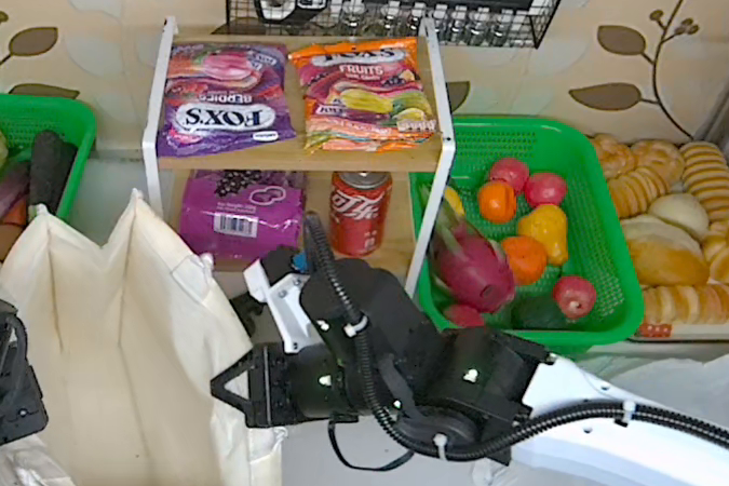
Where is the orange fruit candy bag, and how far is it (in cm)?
(351, 102), 77.0 cm
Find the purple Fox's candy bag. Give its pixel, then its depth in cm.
(210, 104), 78.1 cm
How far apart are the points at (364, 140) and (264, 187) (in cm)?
16.9
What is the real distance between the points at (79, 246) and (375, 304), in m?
0.30
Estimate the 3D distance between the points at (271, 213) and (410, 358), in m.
0.35
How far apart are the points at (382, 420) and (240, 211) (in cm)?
36.0
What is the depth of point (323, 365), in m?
0.56
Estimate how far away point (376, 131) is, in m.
0.75
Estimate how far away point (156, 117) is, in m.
0.77
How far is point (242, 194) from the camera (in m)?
0.87
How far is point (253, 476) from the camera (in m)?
0.65
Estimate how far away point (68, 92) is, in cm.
115.5
